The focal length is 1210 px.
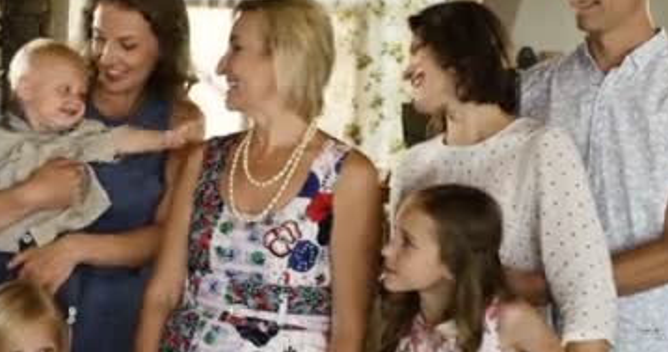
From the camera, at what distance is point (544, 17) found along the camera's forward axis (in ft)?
18.5

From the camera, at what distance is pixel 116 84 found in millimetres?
2368

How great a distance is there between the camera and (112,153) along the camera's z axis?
231 centimetres

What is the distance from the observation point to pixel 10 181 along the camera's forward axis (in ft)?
7.47

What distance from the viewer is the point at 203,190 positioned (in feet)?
6.94

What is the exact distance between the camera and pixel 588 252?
1.92 metres

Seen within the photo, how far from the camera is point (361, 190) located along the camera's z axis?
2012mm

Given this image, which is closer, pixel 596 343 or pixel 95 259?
pixel 596 343

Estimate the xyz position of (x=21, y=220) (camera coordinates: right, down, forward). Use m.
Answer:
(-0.59, 0.08, 2.27)

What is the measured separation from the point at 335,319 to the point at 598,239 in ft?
1.44

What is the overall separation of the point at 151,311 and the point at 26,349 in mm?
227

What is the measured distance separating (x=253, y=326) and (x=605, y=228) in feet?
2.26

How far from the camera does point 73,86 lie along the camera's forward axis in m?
2.26

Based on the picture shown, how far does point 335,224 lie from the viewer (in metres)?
2.01

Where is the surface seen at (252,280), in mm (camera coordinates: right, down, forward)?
(-137, 174, 2025)

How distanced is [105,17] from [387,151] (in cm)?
848

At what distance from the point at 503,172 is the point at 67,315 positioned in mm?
905

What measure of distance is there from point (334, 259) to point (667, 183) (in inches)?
25.1

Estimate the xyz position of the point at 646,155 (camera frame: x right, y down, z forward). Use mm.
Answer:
(559, -36, 2226)

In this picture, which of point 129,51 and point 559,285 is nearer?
point 559,285
